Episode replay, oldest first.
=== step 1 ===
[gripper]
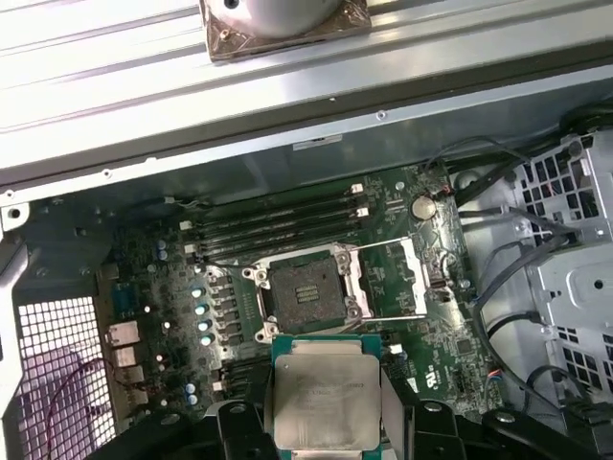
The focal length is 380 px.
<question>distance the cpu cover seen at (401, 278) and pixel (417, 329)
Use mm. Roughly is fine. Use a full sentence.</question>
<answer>The distance from the cpu cover seen at (401, 278) to pixel (417, 329) is 45 millimetres.</answer>
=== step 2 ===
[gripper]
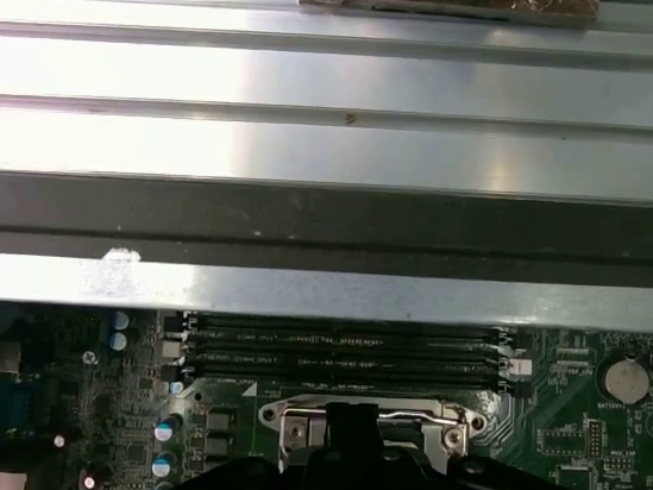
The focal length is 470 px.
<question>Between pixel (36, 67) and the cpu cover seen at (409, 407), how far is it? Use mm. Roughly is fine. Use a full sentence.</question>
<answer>Measured in 3D, the distance from the cpu cover seen at (409, 407) to pixel (36, 67) is 253 millimetres.</answer>
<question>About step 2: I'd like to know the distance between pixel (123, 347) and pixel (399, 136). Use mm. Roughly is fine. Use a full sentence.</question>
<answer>In the real scene, pixel (123, 347) and pixel (399, 136) are separated by 169 millimetres, point to point.</answer>
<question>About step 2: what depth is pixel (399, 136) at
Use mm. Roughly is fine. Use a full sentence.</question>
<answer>The distance from the camera to pixel (399, 136) is 249 millimetres.</answer>
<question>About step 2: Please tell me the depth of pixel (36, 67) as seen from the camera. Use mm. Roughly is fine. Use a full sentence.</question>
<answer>The depth of pixel (36, 67) is 243 millimetres.</answer>
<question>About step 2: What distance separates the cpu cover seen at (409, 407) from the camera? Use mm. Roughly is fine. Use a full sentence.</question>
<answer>The z-distance from the camera to the cpu cover seen at (409, 407) is 210 millimetres.</answer>
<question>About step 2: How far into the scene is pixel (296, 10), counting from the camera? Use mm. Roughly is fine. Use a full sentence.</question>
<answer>In camera coordinates, pixel (296, 10) has a depth of 251 millimetres.</answer>
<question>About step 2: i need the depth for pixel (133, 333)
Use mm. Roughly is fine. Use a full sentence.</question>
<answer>The depth of pixel (133, 333) is 211 millimetres.</answer>
